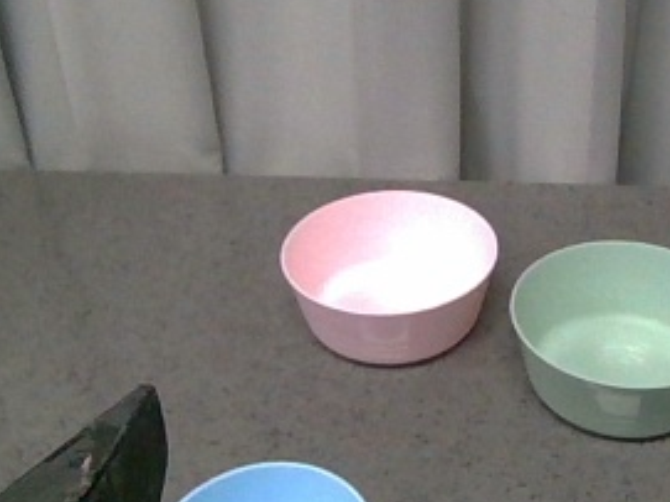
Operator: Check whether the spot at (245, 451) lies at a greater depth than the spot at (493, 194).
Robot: Nope.
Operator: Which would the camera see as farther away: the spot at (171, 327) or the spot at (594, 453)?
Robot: spot at (171, 327)
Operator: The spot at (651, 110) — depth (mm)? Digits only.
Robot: 679
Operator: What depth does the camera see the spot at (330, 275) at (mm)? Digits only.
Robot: 589
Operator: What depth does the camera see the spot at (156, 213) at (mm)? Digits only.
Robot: 686
